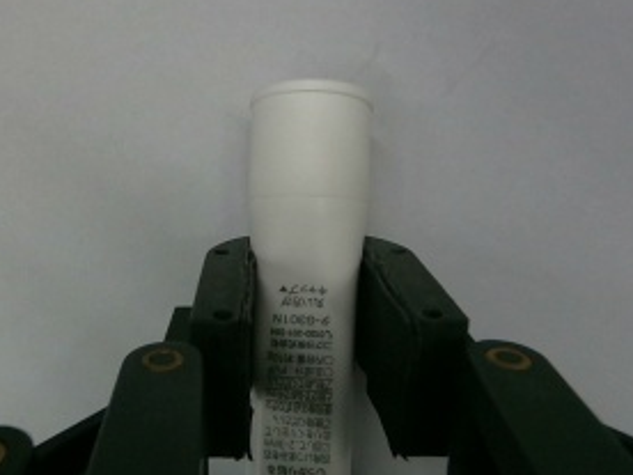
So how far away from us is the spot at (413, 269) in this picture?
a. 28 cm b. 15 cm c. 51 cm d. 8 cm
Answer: d
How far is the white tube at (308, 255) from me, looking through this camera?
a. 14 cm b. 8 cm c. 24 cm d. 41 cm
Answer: b
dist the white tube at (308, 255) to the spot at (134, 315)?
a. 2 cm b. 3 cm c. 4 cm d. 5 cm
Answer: d
